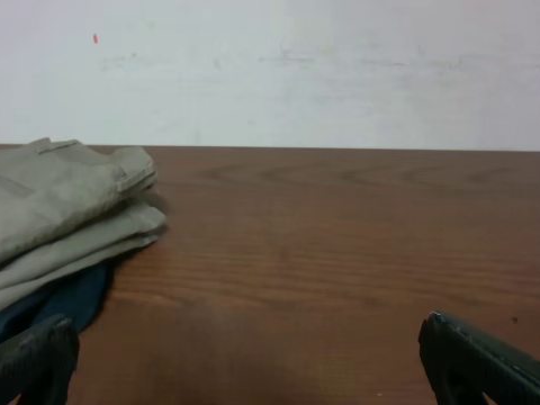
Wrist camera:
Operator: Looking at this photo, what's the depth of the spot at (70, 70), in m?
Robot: 0.539 metres
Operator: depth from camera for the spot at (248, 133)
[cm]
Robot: 60.2 centimetres
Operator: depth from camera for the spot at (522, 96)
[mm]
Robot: 600 millimetres
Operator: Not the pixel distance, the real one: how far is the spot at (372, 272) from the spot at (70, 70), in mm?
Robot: 518 millimetres
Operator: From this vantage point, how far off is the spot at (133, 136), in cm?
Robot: 59.5 centimetres
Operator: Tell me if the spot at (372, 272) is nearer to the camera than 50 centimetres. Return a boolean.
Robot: true
